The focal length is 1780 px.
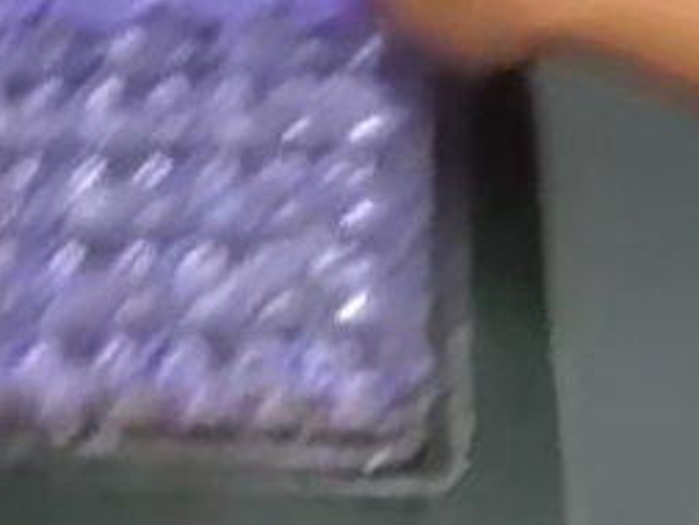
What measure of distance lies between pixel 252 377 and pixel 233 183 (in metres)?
0.089

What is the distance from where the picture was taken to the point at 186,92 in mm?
670

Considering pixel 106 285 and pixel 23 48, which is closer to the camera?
pixel 106 285

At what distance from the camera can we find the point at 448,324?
2.065 feet

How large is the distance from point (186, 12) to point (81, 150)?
7.0 cm

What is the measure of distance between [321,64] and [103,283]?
138mm

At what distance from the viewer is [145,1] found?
0.698m

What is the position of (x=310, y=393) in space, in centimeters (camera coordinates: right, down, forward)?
(-1.2, 4.2, 57.3)

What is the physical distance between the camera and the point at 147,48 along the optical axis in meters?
0.696

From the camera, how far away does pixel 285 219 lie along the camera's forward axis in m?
0.621

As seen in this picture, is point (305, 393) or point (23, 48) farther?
point (23, 48)

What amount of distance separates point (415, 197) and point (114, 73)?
0.134 metres

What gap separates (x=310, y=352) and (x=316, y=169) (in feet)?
0.303

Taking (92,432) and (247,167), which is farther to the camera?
(247,167)

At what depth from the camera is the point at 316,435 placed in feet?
1.877

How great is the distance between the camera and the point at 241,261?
0.614m

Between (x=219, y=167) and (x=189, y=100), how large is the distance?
3.9cm

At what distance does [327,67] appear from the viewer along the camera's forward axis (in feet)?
2.242

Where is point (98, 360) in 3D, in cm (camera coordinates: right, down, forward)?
(-8.2, 3.2, 57.9)

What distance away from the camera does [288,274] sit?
2.013 ft

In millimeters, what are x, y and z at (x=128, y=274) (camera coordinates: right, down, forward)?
(-75, 4, 602)
